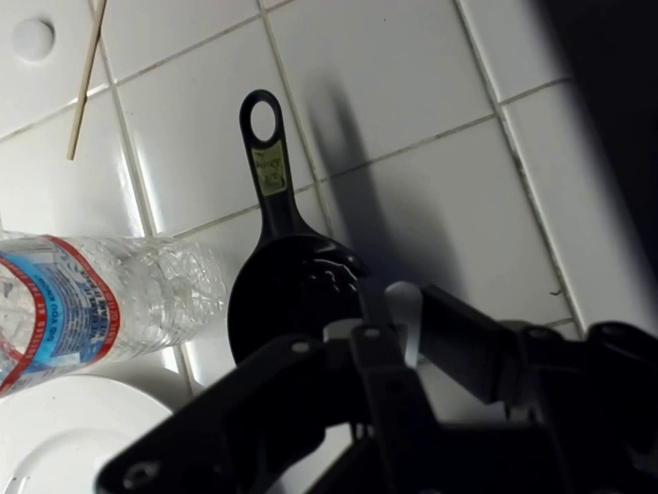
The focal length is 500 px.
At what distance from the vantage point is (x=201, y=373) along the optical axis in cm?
29.9

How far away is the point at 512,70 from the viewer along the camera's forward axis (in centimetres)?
26.8

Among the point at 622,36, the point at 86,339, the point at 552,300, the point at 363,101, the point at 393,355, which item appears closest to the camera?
the point at 393,355

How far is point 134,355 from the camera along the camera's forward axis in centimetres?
23.8

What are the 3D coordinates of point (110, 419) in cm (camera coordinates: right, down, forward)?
(-12.9, 10.2, 29.2)

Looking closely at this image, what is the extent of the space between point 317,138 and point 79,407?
0.21 m

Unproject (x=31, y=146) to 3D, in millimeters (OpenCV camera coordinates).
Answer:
(-207, -70, 345)

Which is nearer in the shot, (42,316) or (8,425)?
(42,316)

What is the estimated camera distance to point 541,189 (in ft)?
0.85

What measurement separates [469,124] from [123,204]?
0.22m

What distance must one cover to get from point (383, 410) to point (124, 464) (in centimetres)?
4.4

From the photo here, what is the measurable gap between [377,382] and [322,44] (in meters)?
0.25

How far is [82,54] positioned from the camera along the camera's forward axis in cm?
34.0

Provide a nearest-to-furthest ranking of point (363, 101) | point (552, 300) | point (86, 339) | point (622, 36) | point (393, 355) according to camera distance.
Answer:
point (393, 355) → point (86, 339) → point (552, 300) → point (363, 101) → point (622, 36)

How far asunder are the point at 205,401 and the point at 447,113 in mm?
223

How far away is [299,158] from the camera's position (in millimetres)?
294

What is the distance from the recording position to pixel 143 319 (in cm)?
22.1

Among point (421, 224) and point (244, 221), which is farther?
point (244, 221)

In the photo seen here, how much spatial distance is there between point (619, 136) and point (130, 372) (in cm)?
111.0

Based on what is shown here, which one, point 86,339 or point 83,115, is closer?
point 86,339

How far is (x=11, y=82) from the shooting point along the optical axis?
0.35m

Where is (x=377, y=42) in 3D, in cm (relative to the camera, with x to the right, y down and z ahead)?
(2.7, -11.6, 28.8)

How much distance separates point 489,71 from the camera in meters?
0.27
